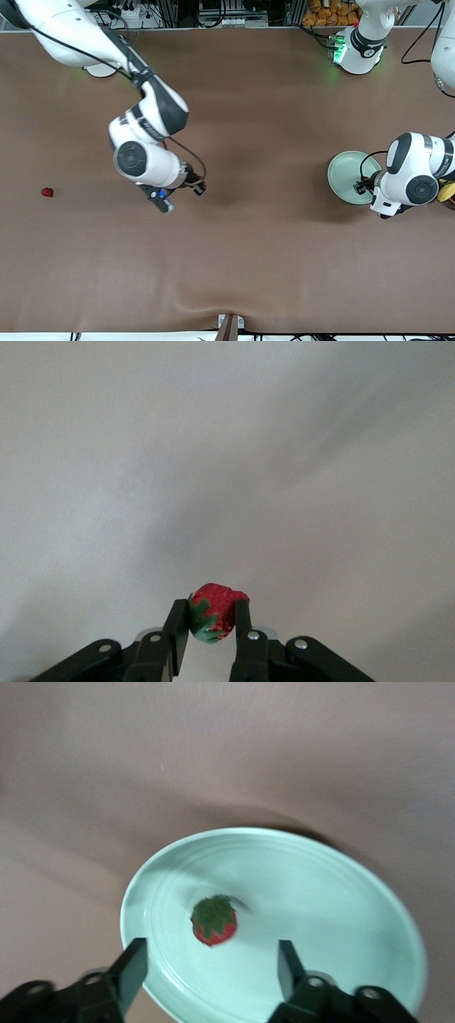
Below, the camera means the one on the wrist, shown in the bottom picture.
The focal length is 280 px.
What is the vertical displacement of the plate at pixel (340,917) from the gripper axis in the gripper's frame in m? Round it. Format: JSON Use signs: + is down.
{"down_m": -0.02}
How far should you strafe to line up with the plate at pixel (340,917) in m? Round it. Format: JSON Positive means right.
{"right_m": 0.08}
Sighting down the gripper, is the strawberry at pixel (214,920) within 0.0081 meters of that line? Format: JSON
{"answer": false}
